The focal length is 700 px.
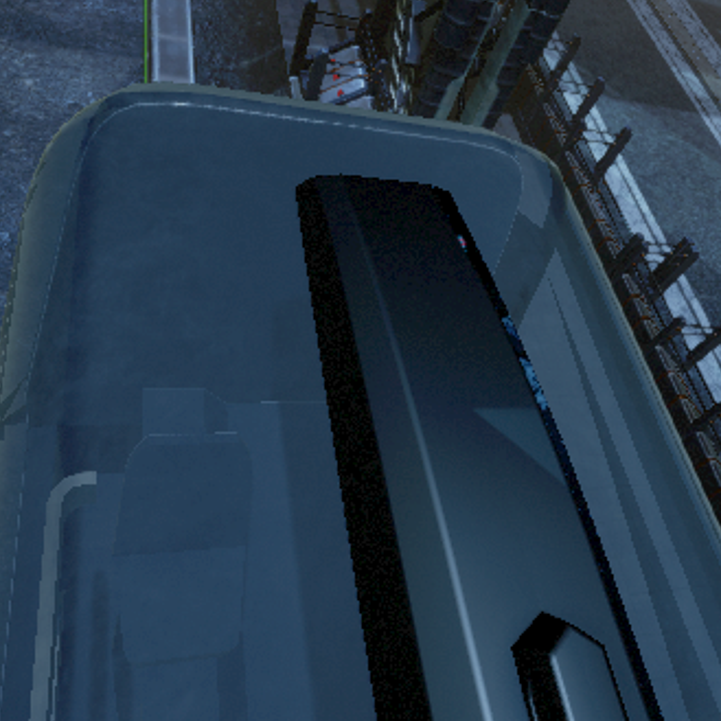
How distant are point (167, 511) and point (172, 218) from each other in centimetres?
132

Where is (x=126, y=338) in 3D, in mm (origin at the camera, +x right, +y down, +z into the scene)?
(-1289, -126, 3926)

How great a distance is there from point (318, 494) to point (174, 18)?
412 inches

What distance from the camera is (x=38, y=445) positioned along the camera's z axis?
14.7 ft

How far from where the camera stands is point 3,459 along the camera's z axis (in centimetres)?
768

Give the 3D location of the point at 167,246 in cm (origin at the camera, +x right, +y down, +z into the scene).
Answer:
(-91, -55, 336)

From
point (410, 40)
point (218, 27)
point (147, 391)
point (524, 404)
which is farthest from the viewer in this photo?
point (218, 27)

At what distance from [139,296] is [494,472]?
2521 millimetres

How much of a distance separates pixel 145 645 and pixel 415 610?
1630mm

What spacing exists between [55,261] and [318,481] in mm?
1708

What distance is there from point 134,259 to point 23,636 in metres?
2.17

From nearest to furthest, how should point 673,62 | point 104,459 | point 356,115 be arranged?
point 356,115, point 104,459, point 673,62

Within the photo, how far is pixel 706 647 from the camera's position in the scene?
7.50 meters

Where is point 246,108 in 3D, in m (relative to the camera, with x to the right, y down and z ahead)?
(-0.45, -1.01, 2.80)

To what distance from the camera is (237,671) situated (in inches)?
125

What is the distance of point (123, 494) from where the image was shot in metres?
2.61

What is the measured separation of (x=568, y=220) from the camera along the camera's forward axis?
10620 mm

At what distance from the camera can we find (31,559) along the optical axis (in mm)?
4125

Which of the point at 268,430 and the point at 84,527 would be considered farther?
the point at 84,527

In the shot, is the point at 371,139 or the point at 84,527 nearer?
the point at 371,139

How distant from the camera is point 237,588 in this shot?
2.93m

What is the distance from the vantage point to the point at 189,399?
3.70 metres

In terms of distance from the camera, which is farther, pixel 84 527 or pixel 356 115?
pixel 84 527
